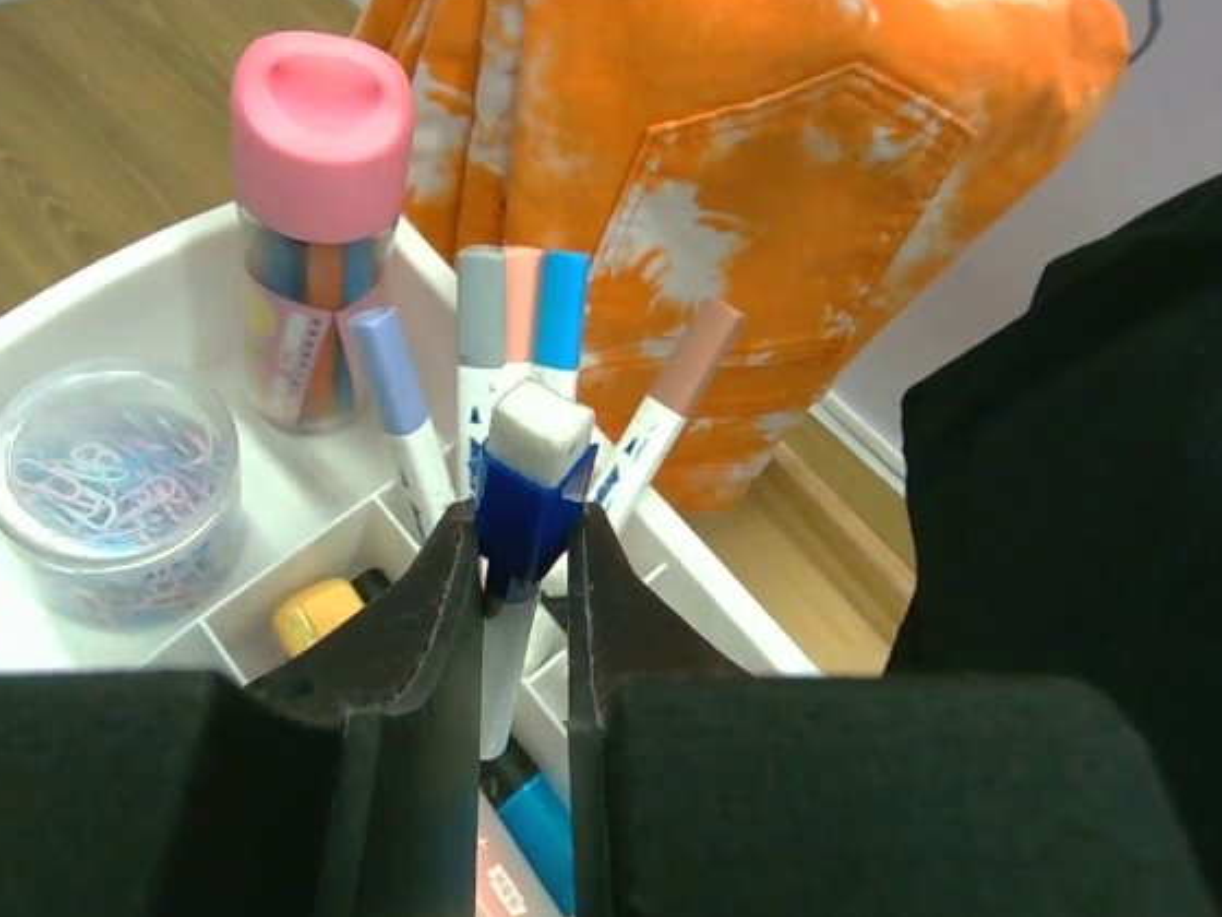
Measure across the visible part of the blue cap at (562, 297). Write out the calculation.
Physical size ~ 3.0 cm
Edges: (557, 367), (566, 251)
Size in the image = sqrt((566 - 557)**2 + (367 - 251)**2) = 116 px
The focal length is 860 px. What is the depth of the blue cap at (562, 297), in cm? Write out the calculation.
Distance = focal length * physical size / size in the image = 860 * 3.0 / 116 = 22.2 cm
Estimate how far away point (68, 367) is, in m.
0.222
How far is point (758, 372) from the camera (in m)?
0.415
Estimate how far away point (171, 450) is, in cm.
22.9
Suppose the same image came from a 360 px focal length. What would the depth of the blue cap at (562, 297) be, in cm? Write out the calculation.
Distance = focal length * physical size / size in the image = 360 * 3.0 / 116 = 9.3 cm
